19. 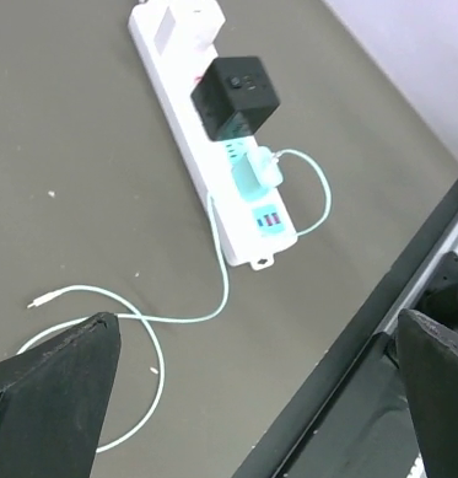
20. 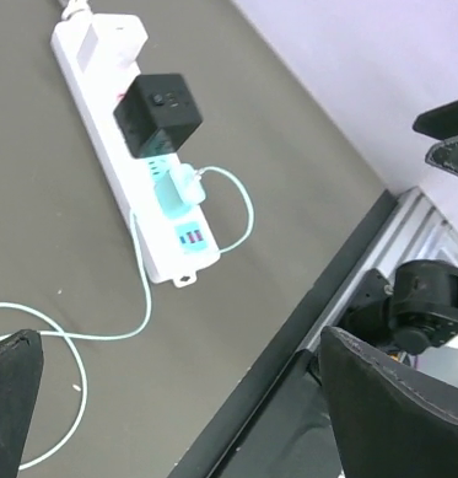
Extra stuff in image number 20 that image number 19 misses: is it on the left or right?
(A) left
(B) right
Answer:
B
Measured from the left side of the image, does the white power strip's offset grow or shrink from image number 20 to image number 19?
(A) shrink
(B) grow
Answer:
B
